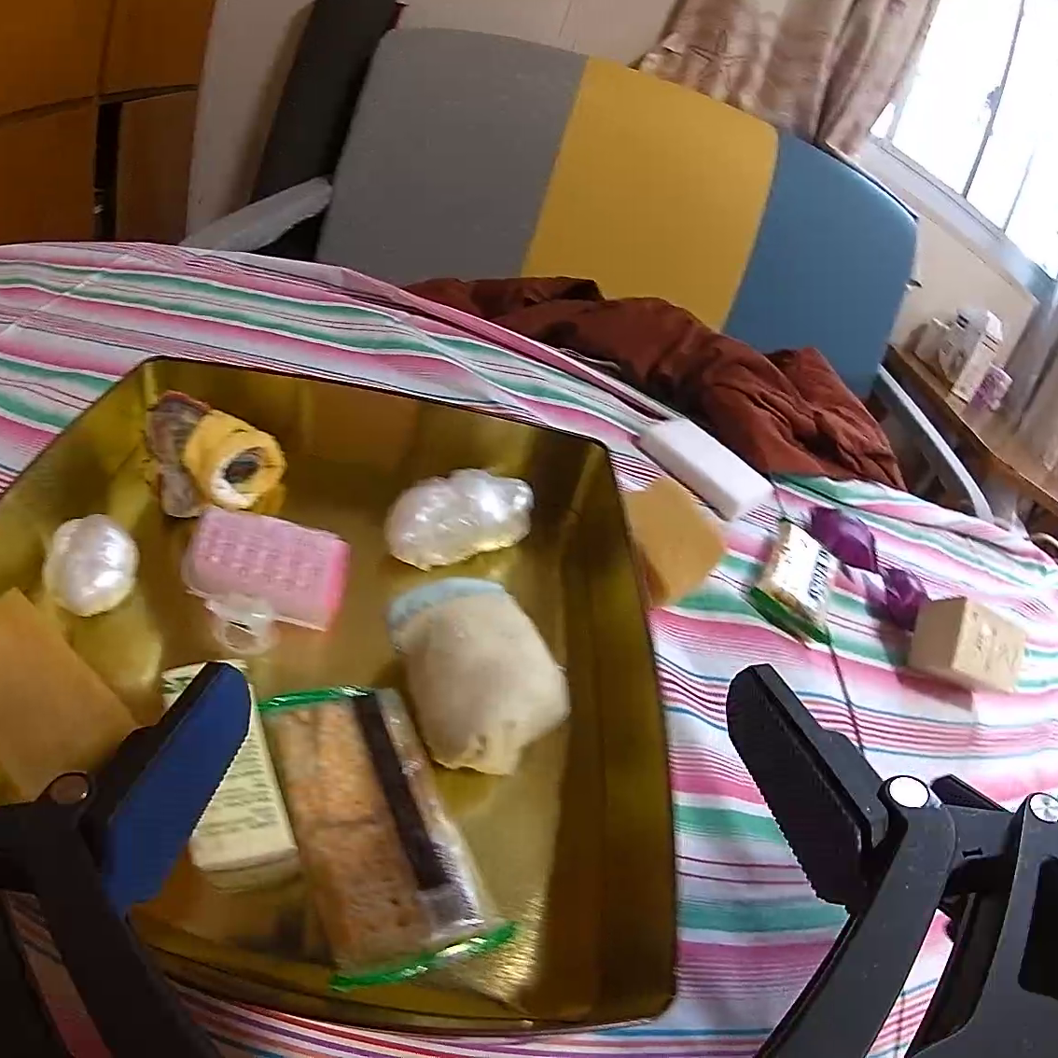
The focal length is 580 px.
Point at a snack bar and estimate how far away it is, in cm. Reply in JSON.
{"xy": [377, 825], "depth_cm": 15.6}
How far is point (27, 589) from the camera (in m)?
0.20
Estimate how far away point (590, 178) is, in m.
0.87
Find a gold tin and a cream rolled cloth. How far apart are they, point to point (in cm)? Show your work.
Gold tin: at (639, 684), depth ≈ 20.4 cm
Cream rolled cloth: at (480, 675), depth ≈ 19.4 cm
Gap in the image plane ≈ 6.1 cm
Depth gap = 20.4 - 19.4 = 1.0 cm
Total distance = √(gap in the image plane² + depth gap²) = √(6.1² + 1.0²) = 6.2 cm
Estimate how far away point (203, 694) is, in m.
0.09
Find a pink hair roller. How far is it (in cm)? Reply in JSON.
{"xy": [271, 569], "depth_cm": 22.3}
